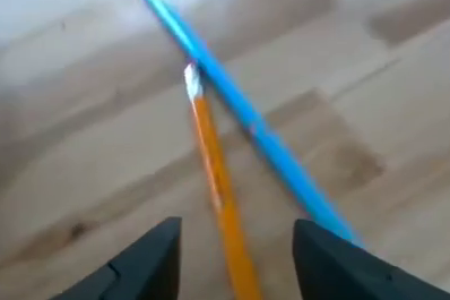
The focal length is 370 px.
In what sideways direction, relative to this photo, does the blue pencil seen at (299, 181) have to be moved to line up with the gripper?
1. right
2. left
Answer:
2
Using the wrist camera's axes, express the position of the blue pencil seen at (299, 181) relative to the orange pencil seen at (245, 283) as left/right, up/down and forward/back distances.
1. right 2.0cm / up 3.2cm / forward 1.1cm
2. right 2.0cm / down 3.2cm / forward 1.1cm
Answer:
1
